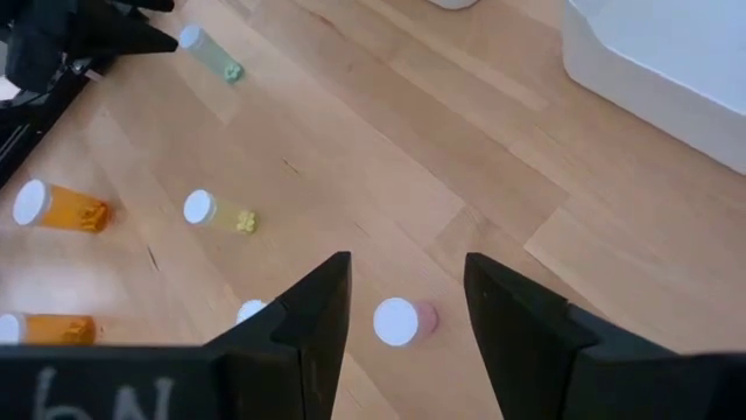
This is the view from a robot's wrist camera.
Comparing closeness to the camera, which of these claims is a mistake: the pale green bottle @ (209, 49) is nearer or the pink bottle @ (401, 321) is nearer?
the pale green bottle is nearer

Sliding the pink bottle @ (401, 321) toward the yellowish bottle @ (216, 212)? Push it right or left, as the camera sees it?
left

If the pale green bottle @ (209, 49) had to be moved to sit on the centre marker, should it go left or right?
right

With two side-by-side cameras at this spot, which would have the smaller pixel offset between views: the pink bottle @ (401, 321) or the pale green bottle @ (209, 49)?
the pale green bottle

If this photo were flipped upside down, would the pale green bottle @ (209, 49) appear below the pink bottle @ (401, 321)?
yes

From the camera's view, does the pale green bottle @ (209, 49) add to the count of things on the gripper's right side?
no

